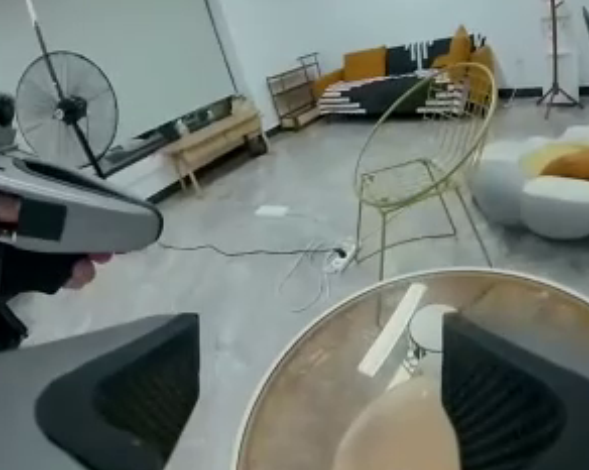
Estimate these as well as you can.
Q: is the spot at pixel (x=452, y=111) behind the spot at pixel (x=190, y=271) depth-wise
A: Yes
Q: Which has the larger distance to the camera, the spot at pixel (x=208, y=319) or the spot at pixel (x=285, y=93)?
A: spot at pixel (x=285, y=93)
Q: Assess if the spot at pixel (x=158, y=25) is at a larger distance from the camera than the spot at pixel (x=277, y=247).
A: Yes
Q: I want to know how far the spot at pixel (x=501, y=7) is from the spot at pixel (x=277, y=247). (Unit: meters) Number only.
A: 2.72
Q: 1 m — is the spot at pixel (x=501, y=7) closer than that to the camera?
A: No
